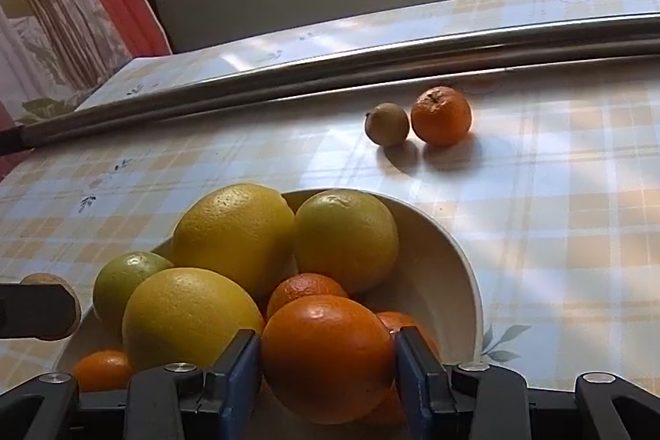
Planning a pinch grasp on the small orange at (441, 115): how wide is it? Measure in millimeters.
roughly 36 mm
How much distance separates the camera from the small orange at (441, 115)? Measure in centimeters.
roughly 32.2 cm
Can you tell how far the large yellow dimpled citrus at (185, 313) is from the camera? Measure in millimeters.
roughly 206 mm
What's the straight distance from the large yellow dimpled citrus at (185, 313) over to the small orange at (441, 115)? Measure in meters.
roughly 0.188 m
